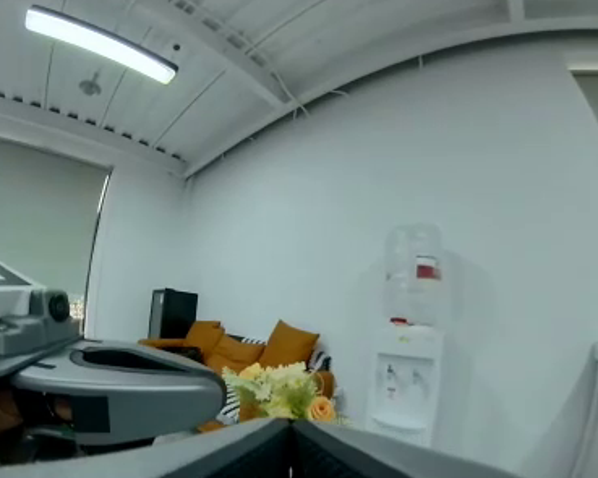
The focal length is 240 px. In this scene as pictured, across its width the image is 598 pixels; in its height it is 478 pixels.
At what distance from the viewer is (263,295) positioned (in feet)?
6.439

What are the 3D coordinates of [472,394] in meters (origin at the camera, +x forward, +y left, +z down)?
(0.887, -0.866, 0.709)

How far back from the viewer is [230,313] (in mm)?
2165

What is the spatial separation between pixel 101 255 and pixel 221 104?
2201 mm

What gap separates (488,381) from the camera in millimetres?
867

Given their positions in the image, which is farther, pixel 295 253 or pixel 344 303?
pixel 295 253

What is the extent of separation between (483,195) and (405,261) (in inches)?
24.66

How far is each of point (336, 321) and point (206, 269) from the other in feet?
5.631

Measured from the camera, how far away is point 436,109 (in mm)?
1483

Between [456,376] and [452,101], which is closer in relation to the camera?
[456,376]

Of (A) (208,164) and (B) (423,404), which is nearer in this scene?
(B) (423,404)

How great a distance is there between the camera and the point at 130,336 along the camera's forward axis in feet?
8.222

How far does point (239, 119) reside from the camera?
267.1 centimetres

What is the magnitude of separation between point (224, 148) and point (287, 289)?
1.961m

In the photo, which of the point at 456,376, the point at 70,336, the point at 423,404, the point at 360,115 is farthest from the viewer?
the point at 360,115

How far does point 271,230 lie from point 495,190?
1.623m

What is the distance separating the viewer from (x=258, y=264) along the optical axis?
6.899 ft

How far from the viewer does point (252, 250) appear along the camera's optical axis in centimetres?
221.5

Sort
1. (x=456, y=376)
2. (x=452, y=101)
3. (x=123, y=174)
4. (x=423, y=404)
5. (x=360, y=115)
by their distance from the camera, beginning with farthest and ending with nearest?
1. (x=123, y=174)
2. (x=360, y=115)
3. (x=452, y=101)
4. (x=456, y=376)
5. (x=423, y=404)

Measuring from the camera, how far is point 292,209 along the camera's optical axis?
79.84 inches

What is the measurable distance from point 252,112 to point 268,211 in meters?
1.195

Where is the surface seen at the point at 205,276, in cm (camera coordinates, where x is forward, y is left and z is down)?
(261.1, 105.4, 39.2)

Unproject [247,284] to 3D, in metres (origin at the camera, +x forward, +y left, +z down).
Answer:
(2.129, 0.465, 0.397)
